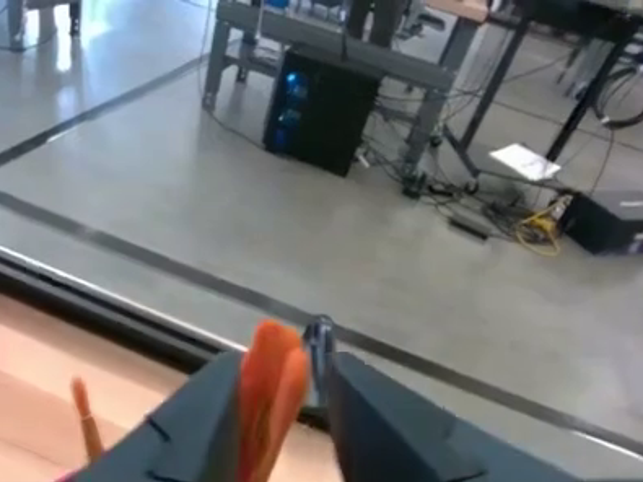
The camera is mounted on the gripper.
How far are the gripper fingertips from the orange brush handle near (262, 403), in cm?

0.9 cm

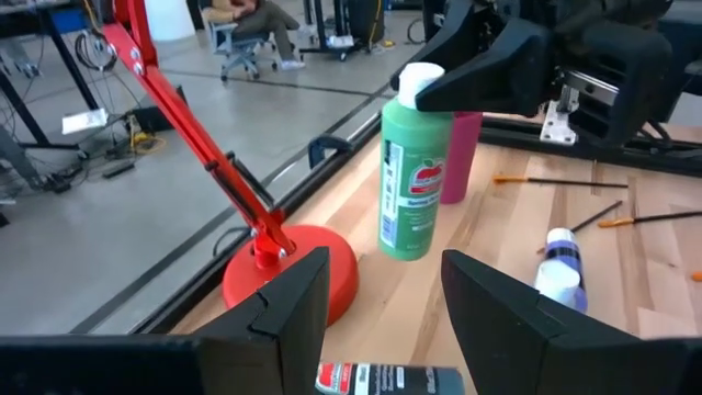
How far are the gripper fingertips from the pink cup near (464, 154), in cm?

36.8 cm

